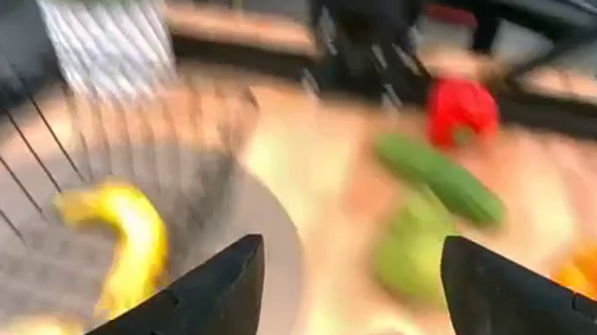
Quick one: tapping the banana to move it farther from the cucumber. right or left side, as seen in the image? right
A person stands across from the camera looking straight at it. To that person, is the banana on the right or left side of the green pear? right
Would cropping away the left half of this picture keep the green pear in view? yes
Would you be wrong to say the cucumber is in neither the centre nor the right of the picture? yes
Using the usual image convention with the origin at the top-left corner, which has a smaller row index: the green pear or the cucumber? the cucumber
